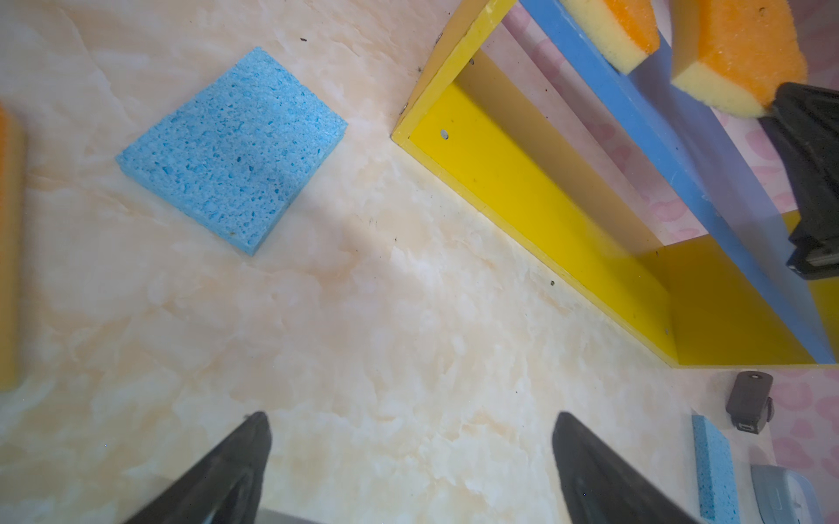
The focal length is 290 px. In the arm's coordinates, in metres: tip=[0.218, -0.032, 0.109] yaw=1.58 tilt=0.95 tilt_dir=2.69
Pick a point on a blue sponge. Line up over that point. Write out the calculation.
Blue sponge: pixel (228, 159)
Going straight down, the gripper lands at: (315, 406)
Offset right in the picture ≈ -0.068 m
Offset up in the picture ≈ 0.130 m
Picture right, in the arm's axes = (cos(yaw), sin(yaw)) = (cos(1.58), sin(1.58)) = (-0.009, 1.000)
Picture up, in the arm's axes = (-sin(yaw), cos(yaw)) = (-1.000, -0.009)
Move = offset right × picture right + offset up × picture up = -0.068 × (-0.009, 1.000) + 0.130 × (-1.000, -0.009) = (-0.129, -0.069) m
Target = tip + move = (0.218, -0.032) + (-0.129, -0.069) = (0.089, -0.101) m
Distance to move = √((-0.129)² + (-0.069)²) = 0.146 m
Lined up already (within 0.02 m)? 0.146 ≥ 0.02, so no
